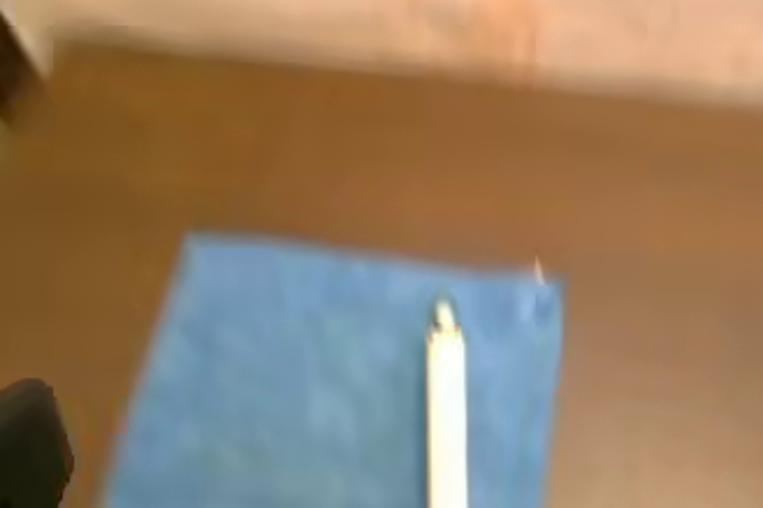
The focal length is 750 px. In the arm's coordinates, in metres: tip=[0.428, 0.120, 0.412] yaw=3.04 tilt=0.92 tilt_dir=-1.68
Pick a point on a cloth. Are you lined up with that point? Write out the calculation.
Cloth: at (267, 474)
Going straight down, the gripper lands at: (429, 493)
Offset right in the image ≈ -0.104 m
Offset up in the image ≈ 0.007 m
Image right, in the arm's axes = (cos(yaw), sin(yaw)) = (cos(3.04), sin(3.04)) = (-0.995, 0.101)
Image up, in the arm's axes = (-sin(yaw), cos(yaw)) = (-0.101, -0.995)
Move = offset right × image right + offset up × image up = -0.104 × (-0.995, 0.101) + 0.007 × (-0.101, -0.995) = (0.103, -0.017) m
New position = tip + move = (0.428, 0.120) + (0.103, -0.017) = (0.531, 0.103) m
Length of the move = √(0.103² + (-0.017)²) = 0.104 m
Lined up (within 0.02 m)? 0.104 ≥ 0.02, so no
